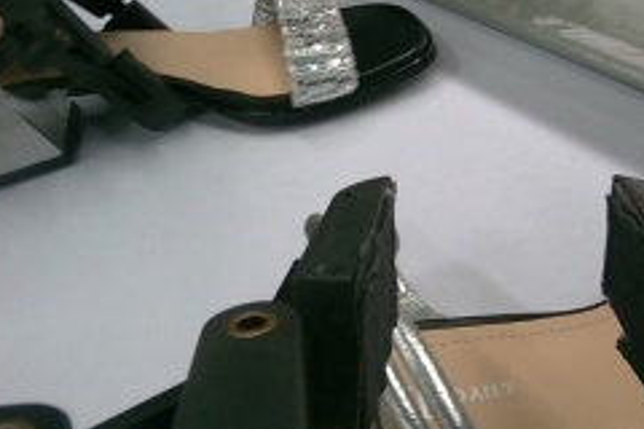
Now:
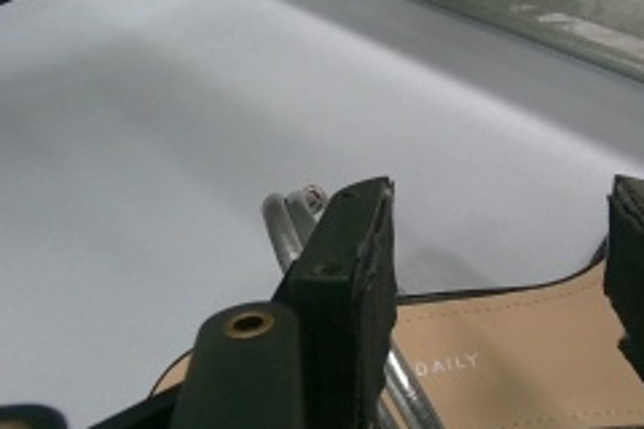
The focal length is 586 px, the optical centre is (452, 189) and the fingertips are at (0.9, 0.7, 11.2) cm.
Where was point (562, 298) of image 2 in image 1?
[592, 326]
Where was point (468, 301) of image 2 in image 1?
[498, 326]
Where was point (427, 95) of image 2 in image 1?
[451, 107]
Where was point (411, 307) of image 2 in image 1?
[444, 330]
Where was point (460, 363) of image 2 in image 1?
[496, 391]
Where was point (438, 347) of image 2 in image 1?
[474, 373]
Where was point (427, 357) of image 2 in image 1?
[465, 384]
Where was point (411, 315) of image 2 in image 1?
[445, 339]
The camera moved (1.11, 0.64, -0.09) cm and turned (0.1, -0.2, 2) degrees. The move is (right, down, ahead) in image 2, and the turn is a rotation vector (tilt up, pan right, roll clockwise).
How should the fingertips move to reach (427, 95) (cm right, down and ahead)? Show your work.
Same point in image 1: (451, 107)
Lens distortion: small
Corrected for the turn = (451, 107) rotated by (-0.1, 0.2, -2) degrees = (450, 108)
Disparity in x = 450 - 427 = 23 px
Pixels from centre = 450 - 452 = -2 px
Depth = (focal length · move right - pixels from centre · move ahead) / disparity = (586 · 1.11 - (-2) · (-0.09)) / 23 = (650.46 - 0.18) / 23 = 650.28 / 23 = 28.3 cm
Right of the camera = (x - centre x) · depth / focal length = (427 - 452) · 28.3 / 586 = -1.2 cm
Down from the camera = (y - centre y) · depth / focal length = (95 - 189) · 28.3 / 586 = -4.5 cm
From the fingertips = (right, down, depth) - fingertips = (-1.2, -4.5, 28.3) - (0.9, 0.7, 11.2) = (-2.1, -5.2, 17.1) cm
Between the fingers? no
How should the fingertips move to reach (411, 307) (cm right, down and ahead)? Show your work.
Same point in image 1: (444, 330)
Lens distortion: small
Corrected for the turn = (444, 330) rotated by (-0.1, 0.2, -2) degrees = (451, 331)
Disparity in x = 451 - 411 = 40 px
Pixels from centre = 451 - 452 = -1 px
Depth = (focal length · move right - pixels from centre · move ahead) / disparity = (586 · 1.11 - (-1) · (-0.09)) / 40 = (650.46 - 0.09) / 40 = 650.37 / 40 = 16.3 cm
Right of the camera = (x - centre x) · depth / focal length = (411 - 452) · 16.3 / 586 = -1.1 cm
Down from the camera = (y - centre y) · depth / focal length = (307 - 189) · 16.3 / 586 = 3.3 cm
From the fingertips = (right, down, depth) - fingertips = (-1.1, 3.3, 16.3) - (0.9, 0.7, 11.2) = (-2.0, 2.6, 5.1) cm
Between the fingers? no
